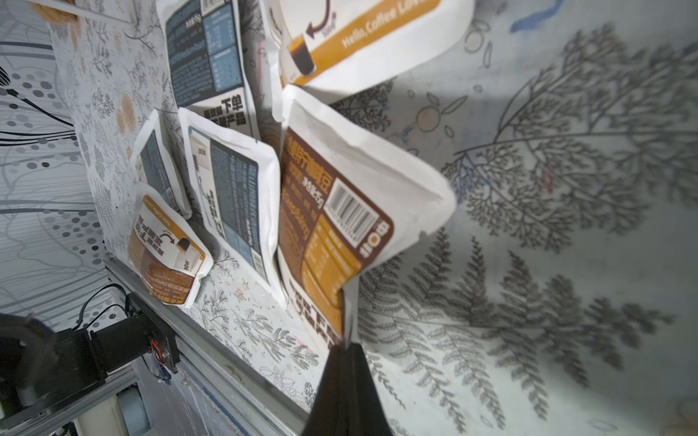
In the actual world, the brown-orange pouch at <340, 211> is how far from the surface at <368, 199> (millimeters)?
around 12 millimeters

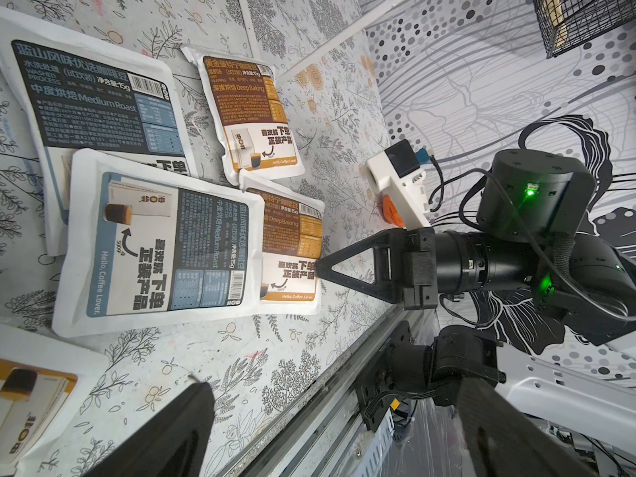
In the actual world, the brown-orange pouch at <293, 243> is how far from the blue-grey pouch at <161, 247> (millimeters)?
around 112 millimeters

